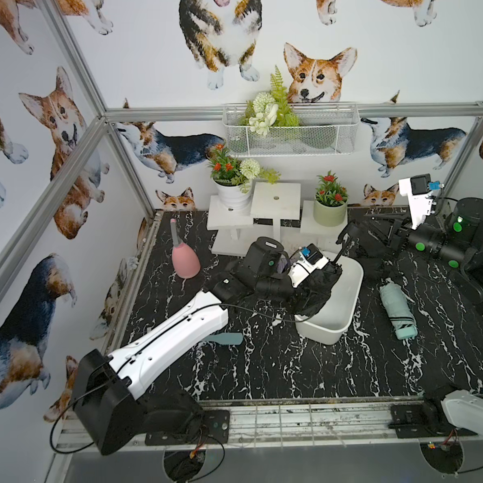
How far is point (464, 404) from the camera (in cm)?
60.4
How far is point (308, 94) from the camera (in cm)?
93.0
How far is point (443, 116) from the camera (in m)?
1.00
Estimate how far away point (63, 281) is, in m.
0.77
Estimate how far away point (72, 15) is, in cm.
75.9
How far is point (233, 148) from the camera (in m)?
0.91
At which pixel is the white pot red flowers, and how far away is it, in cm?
(232, 181), 90.3 cm
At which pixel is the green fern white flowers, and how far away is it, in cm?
(265, 111), 80.7 cm
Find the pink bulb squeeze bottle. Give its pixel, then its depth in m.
(186, 264), 0.998 m
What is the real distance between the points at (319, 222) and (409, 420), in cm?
57.9
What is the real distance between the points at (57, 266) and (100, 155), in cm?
37.7
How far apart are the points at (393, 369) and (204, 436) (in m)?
0.52
